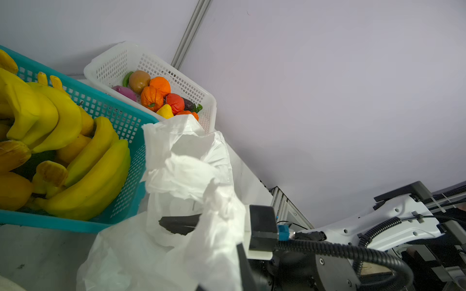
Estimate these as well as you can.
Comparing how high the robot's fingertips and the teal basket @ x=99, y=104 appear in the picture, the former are lower.
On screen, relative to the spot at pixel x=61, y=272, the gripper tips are higher.
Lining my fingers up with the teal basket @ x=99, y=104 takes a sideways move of 11.4 inches left.
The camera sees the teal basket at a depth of 14.7 inches.
